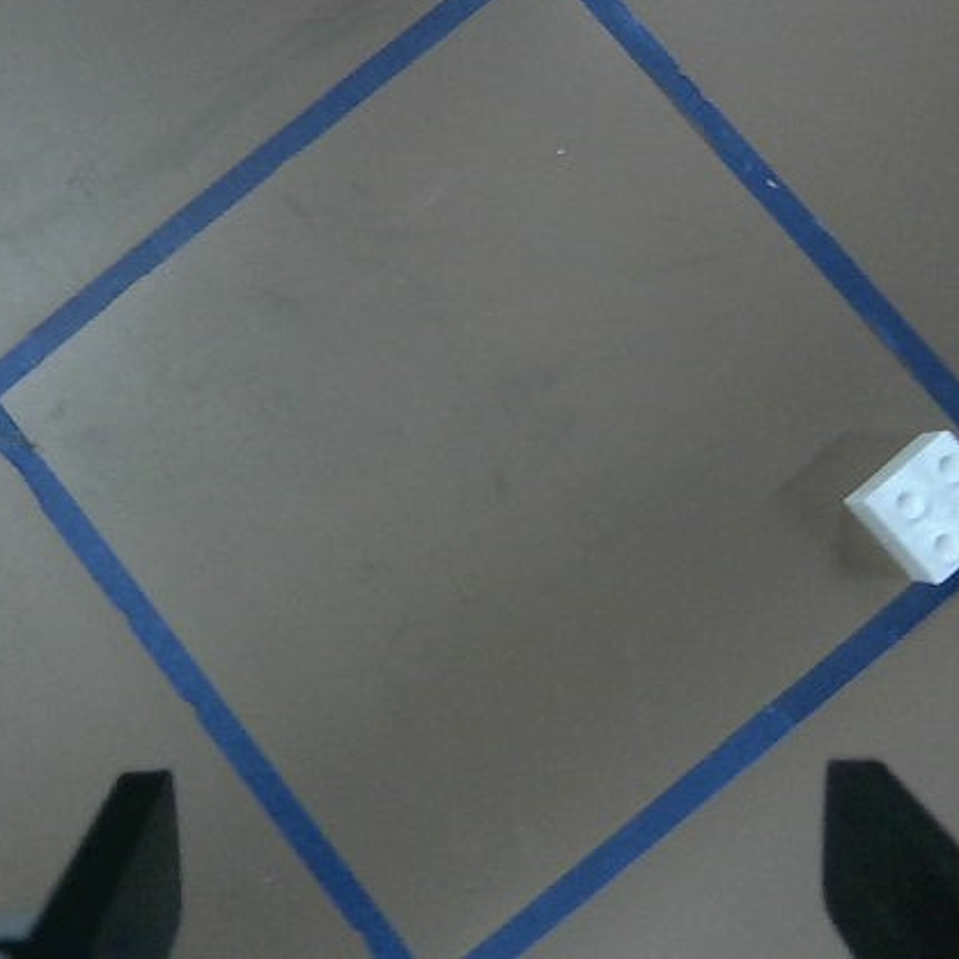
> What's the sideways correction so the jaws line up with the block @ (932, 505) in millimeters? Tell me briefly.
Taken left-right from the claw, the block @ (932, 505) is located 137 mm right.
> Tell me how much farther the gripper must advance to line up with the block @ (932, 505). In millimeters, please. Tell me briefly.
Measured along the approach axis, the fingertips are short of the block @ (932, 505) by 151 mm.
